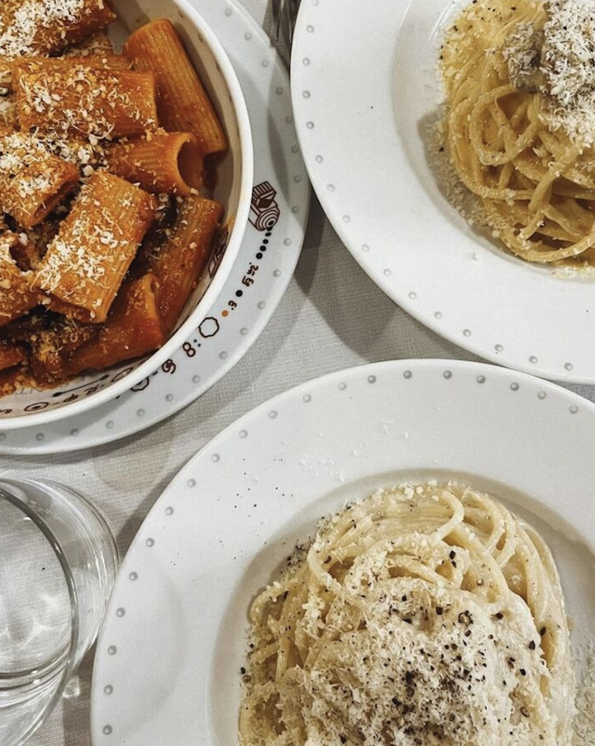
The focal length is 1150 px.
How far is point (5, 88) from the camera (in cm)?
38.5
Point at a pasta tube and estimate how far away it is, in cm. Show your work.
Position in the image: (96, 246)
Opposite edges: (64, 312), (127, 183)
Apparent span = √((127 − 64)² + (312 − 183)²) = 144 px
Physical span ≈ 4.6 cm
Depth = focal length × physical span / apparent span = 1150 × 4.6 / 144 = 36.7 cm
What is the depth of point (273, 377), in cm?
43.9
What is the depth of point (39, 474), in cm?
43.5
